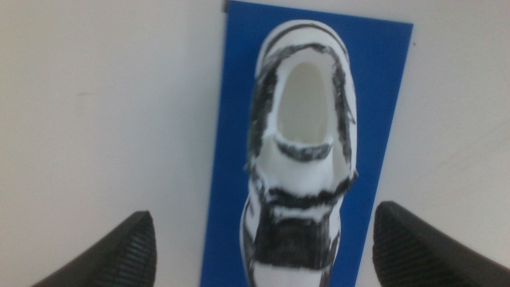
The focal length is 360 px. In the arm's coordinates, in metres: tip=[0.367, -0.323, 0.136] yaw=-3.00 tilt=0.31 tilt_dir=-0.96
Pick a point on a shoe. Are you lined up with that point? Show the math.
Shoe: pixel (299, 143)
Spot straight below the gripper: (278, 205)
Error right in the picture ≈ 0.009 m
Error up in the picture ≈ 0.026 m
Picture right, in the arm's axes = (cos(yaw), sin(yaw)) = (cos(-3.00), sin(-3.00)) = (-0.990, -0.141)
Picture up, in the arm's axes = (-sin(yaw), cos(yaw)) = (0.141, -0.990)
Move = error right · picture right + error up · picture up = 0.009 · (-0.990, -0.141) + 0.026 · (0.141, -0.990) = (-0.005, -0.027) m
Goal = tip + move = (0.367, -0.323) + (-0.005, -0.027) = (0.362, -0.350) m
Distance to move = √((-0.005)² + (-0.027)²) = 0.027 m
Lined up (within 0.02 m)? 0.027 ≥ 0.02, so no
